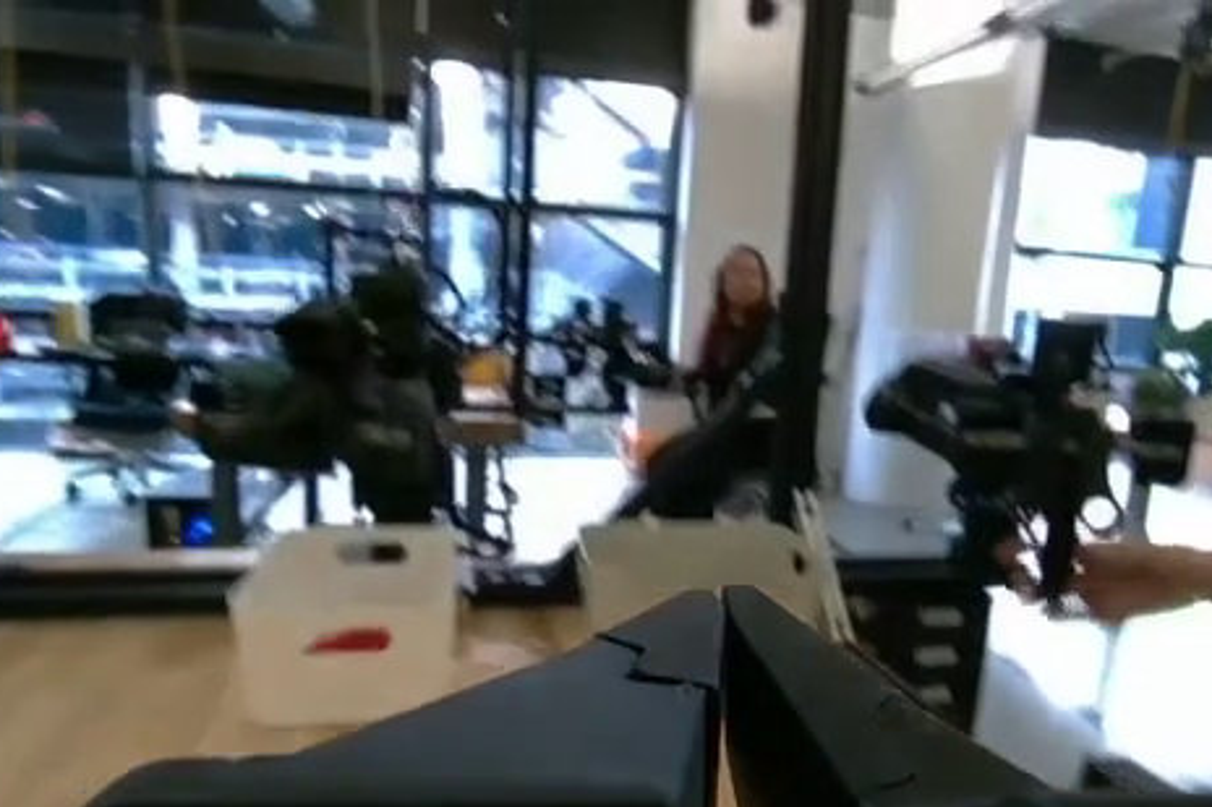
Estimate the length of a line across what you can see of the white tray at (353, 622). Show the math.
True size ≈ 13.5 cm
Opposite edges: (233, 625), (458, 625)
Size in pixels = 458 - 233 = 225 px
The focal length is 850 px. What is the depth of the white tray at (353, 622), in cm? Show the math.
Depth = focal length * true size / size in pixels = 850 * 13.5 / 225 = 51.0 cm
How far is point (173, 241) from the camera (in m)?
3.704
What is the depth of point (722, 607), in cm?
9.8
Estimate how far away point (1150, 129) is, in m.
4.483
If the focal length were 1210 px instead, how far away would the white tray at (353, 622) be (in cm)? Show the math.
Depth = focal length * true size / size in pixels = 1210 * 13.5 / 225 = 72.6 cm
